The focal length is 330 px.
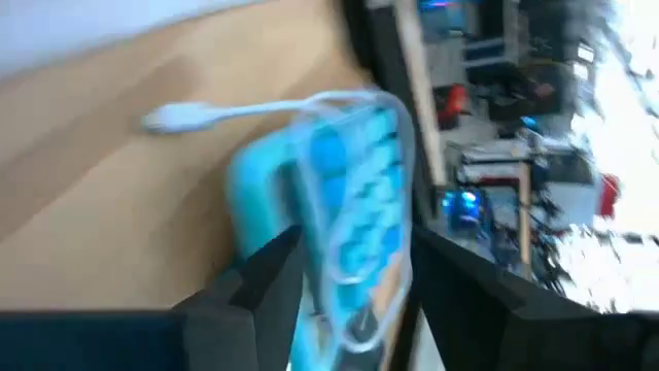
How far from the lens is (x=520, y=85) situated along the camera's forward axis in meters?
3.766

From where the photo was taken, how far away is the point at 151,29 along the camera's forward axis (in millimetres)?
124

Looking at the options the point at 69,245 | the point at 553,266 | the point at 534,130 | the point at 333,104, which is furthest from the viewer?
the point at 534,130

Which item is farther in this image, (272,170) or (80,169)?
(272,170)

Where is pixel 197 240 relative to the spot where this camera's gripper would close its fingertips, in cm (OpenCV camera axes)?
(-6.5, 0.5, 3.1)

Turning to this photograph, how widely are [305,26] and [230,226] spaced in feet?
0.453

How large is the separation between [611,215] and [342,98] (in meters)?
4.139

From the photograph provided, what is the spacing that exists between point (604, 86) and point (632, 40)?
0.448 metres

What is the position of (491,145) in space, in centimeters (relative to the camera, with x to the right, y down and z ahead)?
(190.4, -44.8, 388.0)

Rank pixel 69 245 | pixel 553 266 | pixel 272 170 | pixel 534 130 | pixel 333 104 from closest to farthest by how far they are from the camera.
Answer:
1. pixel 69 245
2. pixel 272 170
3. pixel 333 104
4. pixel 553 266
5. pixel 534 130

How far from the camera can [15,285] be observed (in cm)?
8.9

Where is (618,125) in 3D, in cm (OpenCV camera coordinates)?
(305.1, -62.0, 348.6)

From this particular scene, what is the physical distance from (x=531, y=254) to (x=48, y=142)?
11.093 feet

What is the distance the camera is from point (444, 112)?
2.639 meters

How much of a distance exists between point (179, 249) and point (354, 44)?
214 millimetres

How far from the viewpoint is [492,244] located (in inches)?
116.92

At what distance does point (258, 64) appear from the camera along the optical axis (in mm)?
176

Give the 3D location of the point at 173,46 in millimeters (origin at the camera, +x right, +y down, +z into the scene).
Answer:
(-61, -54, 132)

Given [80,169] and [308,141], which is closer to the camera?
[80,169]

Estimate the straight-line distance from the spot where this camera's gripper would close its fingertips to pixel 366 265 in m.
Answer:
0.088

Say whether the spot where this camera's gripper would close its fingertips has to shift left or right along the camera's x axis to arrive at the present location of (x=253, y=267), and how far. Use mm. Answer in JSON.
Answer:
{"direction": "left", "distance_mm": 27}

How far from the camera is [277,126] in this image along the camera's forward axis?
189mm

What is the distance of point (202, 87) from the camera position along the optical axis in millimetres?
144

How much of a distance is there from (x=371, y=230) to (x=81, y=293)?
14.1 cm

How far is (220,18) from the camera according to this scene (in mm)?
154

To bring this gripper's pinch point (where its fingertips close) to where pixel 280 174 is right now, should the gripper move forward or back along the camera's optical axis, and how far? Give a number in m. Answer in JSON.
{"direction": "forward", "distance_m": 0.037}

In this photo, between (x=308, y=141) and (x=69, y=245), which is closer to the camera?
(x=69, y=245)
